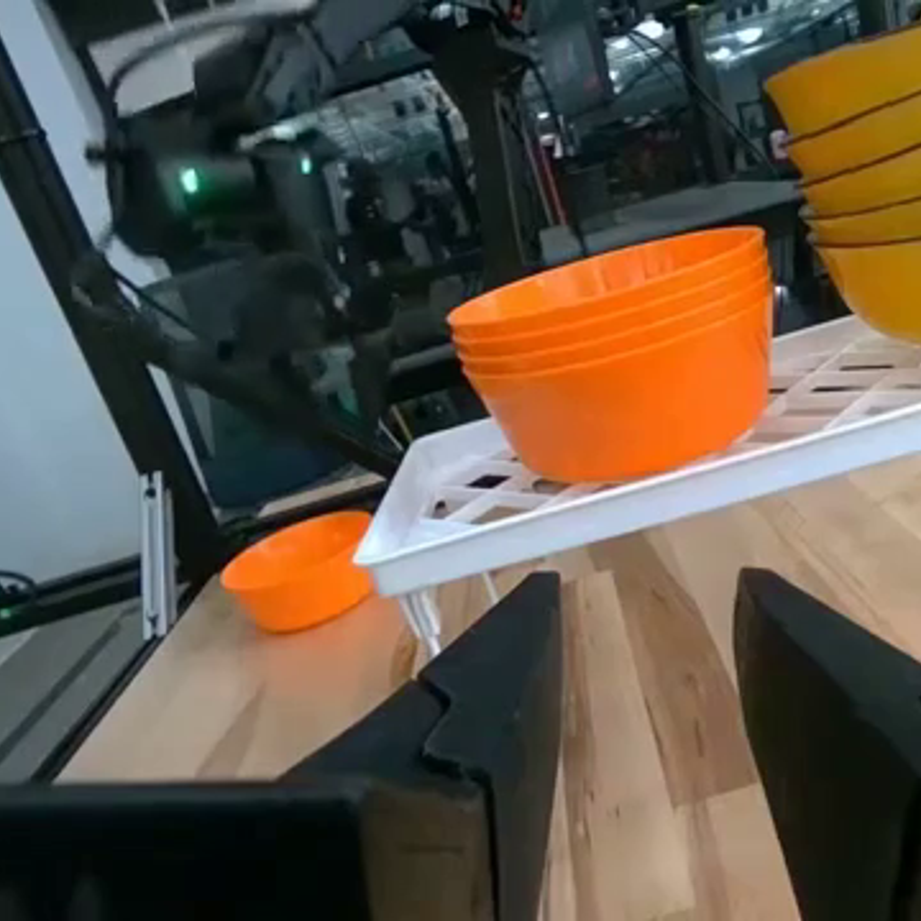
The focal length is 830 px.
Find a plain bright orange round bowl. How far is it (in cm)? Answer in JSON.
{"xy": [605, 420], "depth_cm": 27.3}
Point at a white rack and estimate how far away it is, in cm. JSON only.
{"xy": [809, 438], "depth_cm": 26.2}
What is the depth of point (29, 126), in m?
0.636
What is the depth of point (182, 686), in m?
0.576
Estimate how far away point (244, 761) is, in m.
0.466
